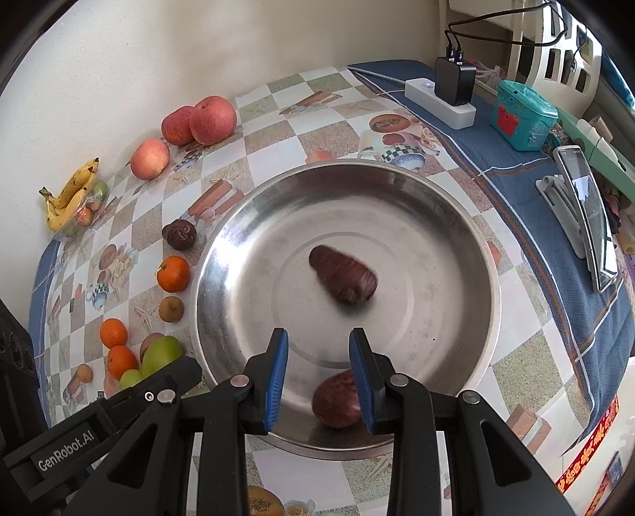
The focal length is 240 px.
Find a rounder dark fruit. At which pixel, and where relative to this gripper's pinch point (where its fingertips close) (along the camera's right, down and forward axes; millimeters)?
(337, 399), offset (12, 39, 2)

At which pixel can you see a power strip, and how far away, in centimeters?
(439, 103), 23.9 centimeters

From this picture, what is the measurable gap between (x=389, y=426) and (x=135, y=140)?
2.012ft

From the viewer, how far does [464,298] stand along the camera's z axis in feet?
0.52

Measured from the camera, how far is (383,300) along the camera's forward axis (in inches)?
7.10

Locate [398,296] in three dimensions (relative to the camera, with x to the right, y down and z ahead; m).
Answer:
(0.063, 0.018, 0.179)

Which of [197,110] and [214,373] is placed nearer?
[214,373]

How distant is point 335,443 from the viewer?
12.2 cm

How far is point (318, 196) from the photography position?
21.7cm

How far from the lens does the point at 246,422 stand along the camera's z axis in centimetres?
6.3

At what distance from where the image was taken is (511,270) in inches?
6.38

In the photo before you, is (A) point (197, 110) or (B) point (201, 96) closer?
(A) point (197, 110)

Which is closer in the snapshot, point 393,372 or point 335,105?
point 393,372

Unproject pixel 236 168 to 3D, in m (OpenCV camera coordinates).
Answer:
(-0.095, -0.126, 0.262)

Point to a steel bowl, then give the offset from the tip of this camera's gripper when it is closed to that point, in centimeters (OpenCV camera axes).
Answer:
(491, 274), offset (12.1, -3.6, 0.8)

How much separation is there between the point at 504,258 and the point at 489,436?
0.18 metres

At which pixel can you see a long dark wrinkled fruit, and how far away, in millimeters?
(343, 274), 171 millimeters

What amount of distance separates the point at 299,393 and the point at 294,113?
13.97 inches

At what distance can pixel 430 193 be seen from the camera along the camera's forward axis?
0.18 m

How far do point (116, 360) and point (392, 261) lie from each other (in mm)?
279

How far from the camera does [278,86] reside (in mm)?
345
